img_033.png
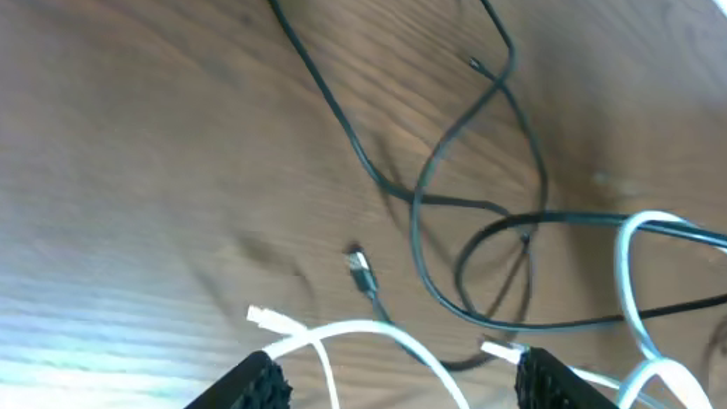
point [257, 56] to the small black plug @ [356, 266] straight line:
146 mm.
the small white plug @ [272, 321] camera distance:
287 mm.
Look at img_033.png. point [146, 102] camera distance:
246 mm.
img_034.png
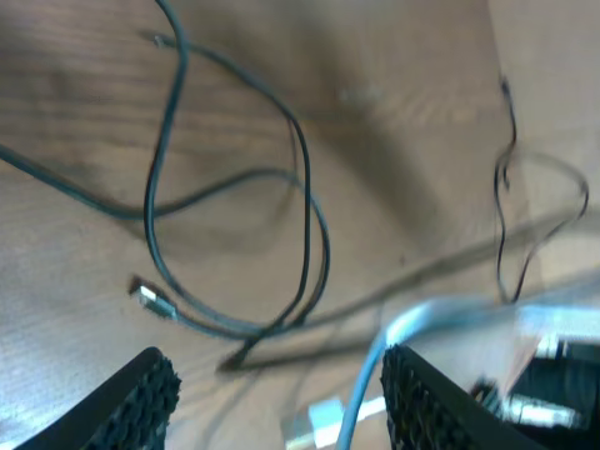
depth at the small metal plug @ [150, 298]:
264 mm.
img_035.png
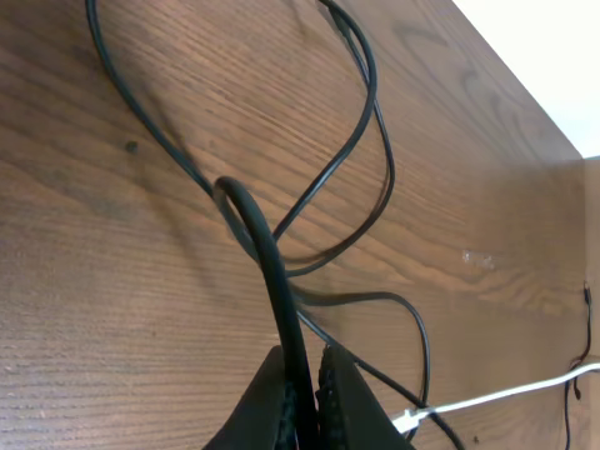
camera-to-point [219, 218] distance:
247 mm.
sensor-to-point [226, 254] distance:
249 mm.
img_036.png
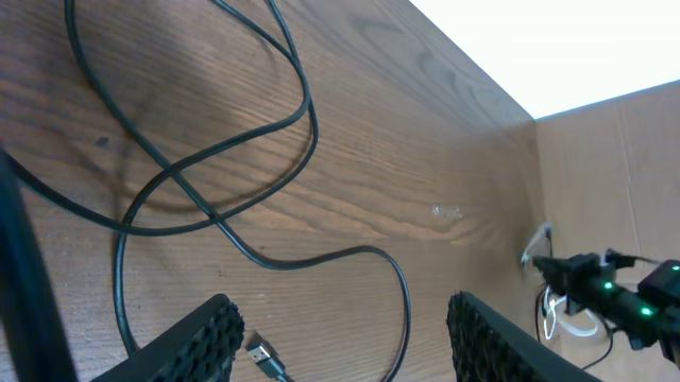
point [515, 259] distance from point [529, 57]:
386 mm.
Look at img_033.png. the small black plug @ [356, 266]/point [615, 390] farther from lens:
Point [615, 390].
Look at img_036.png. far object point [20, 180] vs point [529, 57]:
Point [529, 57].
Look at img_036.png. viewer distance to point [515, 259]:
660 mm.
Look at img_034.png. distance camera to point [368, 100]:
481 mm.
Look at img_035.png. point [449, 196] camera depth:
445 mm.
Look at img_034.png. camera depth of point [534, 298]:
805 mm.
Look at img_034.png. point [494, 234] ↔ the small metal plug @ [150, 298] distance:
616 mm.
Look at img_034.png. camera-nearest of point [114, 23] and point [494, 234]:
Point [114, 23].
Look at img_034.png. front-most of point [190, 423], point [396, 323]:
Point [190, 423].
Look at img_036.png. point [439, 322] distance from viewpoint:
432 mm.
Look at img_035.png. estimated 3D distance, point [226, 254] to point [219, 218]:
22 mm.
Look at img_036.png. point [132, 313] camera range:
199 mm.
